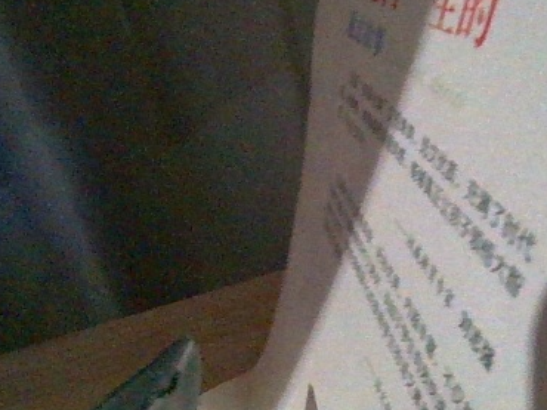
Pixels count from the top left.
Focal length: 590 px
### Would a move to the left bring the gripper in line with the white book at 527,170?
no

